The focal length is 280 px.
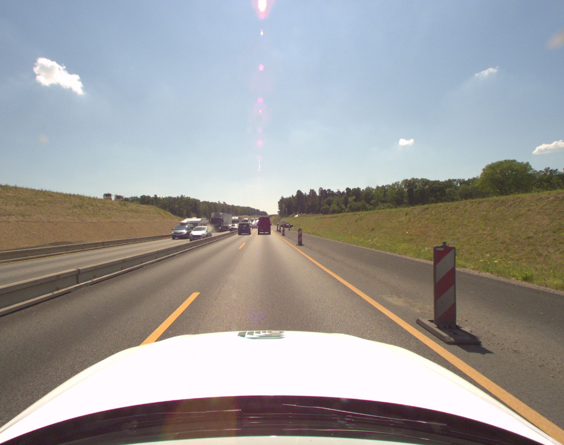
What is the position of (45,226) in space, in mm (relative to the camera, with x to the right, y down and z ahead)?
(-41831, 666, 46287)

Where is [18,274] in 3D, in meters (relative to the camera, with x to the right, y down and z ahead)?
(-8.97, 1.73, 8.84)

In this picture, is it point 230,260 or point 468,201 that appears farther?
point 468,201

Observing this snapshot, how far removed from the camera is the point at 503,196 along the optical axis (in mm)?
18048

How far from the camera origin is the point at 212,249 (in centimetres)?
1733

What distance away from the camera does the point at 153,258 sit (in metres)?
11.5

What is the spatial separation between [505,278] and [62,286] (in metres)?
11.6

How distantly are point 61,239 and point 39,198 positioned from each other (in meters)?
27.0

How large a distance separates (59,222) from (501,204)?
64.8 metres

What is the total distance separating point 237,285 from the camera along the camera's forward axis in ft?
23.4

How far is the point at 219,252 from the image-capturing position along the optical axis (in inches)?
621

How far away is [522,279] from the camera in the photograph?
29.5 feet

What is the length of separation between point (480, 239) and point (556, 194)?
3680 mm

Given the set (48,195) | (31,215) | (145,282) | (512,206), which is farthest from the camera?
(48,195)

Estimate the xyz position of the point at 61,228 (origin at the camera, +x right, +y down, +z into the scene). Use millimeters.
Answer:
(-41205, 1090, 49164)

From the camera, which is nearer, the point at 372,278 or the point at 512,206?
the point at 372,278

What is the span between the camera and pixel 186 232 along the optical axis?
32.0 meters

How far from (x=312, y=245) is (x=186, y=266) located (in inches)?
474

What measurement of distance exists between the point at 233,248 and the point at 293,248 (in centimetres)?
397

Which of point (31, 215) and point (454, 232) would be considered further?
point (31, 215)

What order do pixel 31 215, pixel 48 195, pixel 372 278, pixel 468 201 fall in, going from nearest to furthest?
pixel 372 278
pixel 468 201
pixel 31 215
pixel 48 195

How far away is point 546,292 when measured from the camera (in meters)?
6.73

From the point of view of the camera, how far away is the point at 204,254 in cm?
1492
